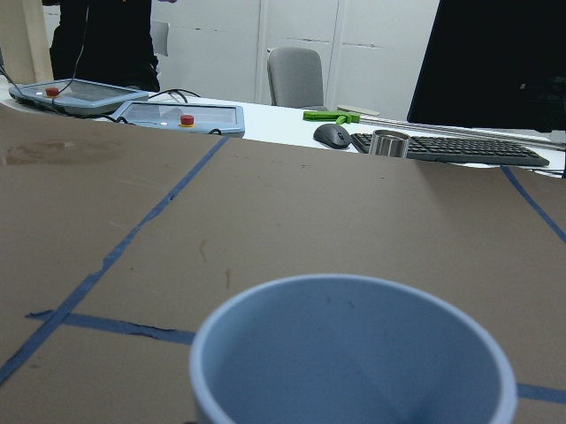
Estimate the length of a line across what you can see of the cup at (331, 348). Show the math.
Physical size ≈ 8.7 cm
Opposite edges: (192, 348), (500, 348)
Size in the image = 500 - 192 = 308 px
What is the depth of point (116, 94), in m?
1.086
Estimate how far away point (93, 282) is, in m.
0.287
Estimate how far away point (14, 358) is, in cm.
22.3
